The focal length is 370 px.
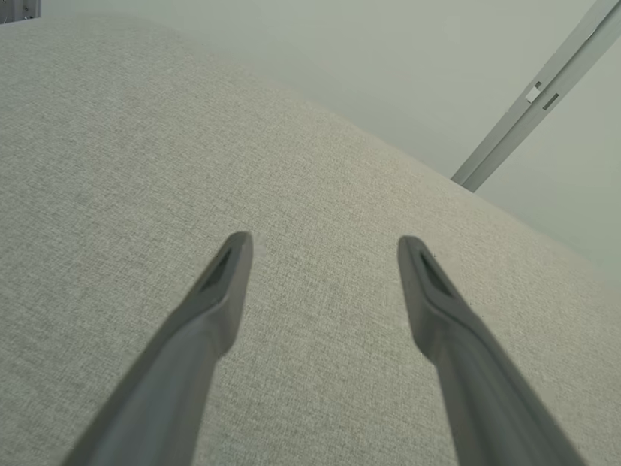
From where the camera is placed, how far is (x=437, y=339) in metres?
0.083

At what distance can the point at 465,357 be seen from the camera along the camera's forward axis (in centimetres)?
7.3

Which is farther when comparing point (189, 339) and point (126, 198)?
point (126, 198)

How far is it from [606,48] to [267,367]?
0.757 m

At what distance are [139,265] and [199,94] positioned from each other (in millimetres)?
196

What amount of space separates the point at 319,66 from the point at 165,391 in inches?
28.07

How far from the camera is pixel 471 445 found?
6.4 cm

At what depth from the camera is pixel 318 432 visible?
0.576ft

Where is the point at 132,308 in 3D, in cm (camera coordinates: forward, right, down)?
(17.6, -8.5, 3.6)

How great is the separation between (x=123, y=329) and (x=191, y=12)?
2.261 feet

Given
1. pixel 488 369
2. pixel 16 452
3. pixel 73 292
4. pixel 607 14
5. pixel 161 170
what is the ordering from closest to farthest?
pixel 488 369, pixel 16 452, pixel 73 292, pixel 161 170, pixel 607 14

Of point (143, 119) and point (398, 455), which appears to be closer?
point (398, 455)

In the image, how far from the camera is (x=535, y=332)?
292 millimetres

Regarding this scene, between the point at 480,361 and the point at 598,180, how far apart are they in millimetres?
858

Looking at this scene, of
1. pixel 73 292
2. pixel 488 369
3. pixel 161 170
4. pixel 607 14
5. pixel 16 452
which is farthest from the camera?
pixel 607 14

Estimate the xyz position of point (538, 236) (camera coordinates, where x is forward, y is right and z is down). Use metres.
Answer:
(0.439, 0.277, 0.004)

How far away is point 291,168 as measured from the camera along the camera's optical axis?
1.000ft

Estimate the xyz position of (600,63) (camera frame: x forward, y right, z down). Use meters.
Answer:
(0.608, 0.502, -0.293)

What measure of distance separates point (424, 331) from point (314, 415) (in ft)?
0.382

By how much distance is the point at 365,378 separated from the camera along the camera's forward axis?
202 mm

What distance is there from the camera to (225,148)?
0.285 m

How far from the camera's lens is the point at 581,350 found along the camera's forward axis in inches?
11.96

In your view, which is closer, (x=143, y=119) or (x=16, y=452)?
(x=16, y=452)
